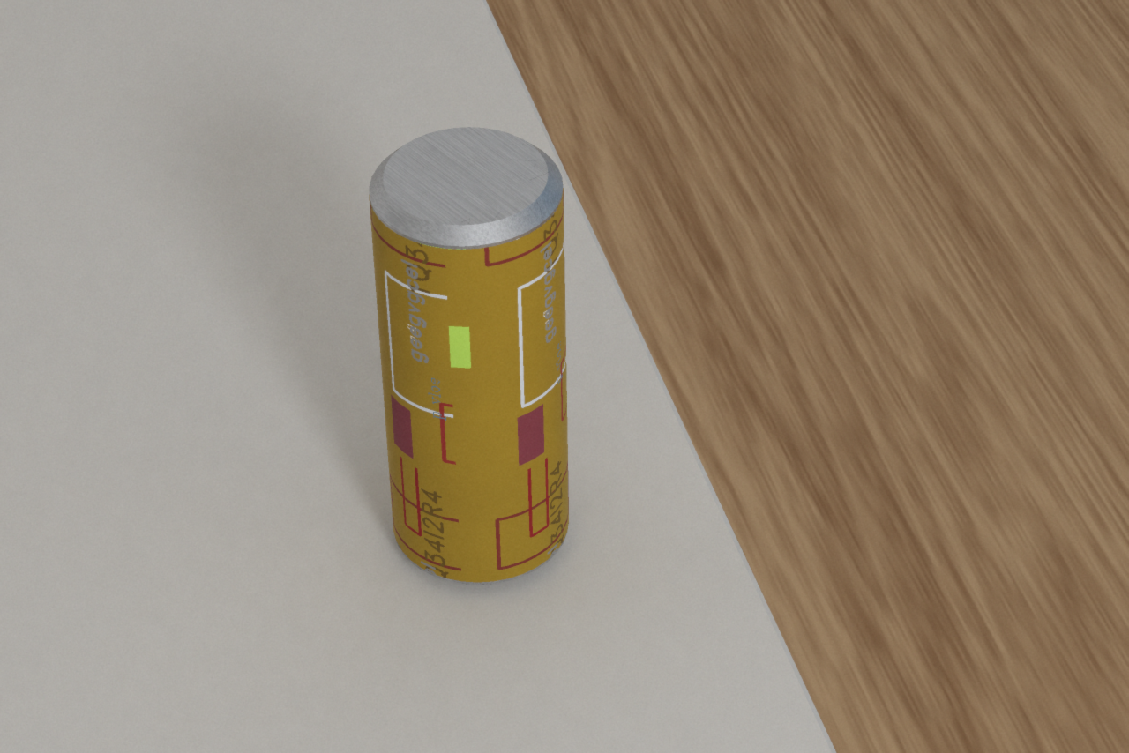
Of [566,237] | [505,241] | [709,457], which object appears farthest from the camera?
[709,457]

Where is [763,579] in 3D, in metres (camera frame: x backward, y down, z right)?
(-1.726, 0.126, 0.123)

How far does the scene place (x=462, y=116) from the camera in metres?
1.01

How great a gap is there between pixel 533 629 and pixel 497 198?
13.8 centimetres

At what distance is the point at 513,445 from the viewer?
31.19 inches

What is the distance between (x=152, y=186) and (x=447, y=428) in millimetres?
242

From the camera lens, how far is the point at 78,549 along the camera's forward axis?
2.768 ft

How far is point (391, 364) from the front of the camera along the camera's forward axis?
2.578ft

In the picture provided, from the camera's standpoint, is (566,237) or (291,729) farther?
(566,237)

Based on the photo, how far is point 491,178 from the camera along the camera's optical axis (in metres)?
0.76

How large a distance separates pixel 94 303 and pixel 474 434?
0.663ft

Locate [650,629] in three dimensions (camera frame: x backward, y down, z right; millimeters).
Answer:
(-815, 74, 25)

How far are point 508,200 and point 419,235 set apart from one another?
0.086ft

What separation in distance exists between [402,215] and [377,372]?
6.42 inches

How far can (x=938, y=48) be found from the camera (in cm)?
216.9

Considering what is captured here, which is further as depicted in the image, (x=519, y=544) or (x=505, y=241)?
(x=519, y=544)

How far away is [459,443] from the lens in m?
0.79

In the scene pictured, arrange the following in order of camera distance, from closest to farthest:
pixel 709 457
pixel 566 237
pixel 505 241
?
pixel 505 241 → pixel 566 237 → pixel 709 457

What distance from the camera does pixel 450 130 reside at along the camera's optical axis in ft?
2.55

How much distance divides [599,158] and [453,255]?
4.356 ft

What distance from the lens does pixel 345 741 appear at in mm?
783

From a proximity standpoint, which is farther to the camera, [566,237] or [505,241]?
[566,237]

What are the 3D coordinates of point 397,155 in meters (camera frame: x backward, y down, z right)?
(-0.768, -0.061, -0.046)
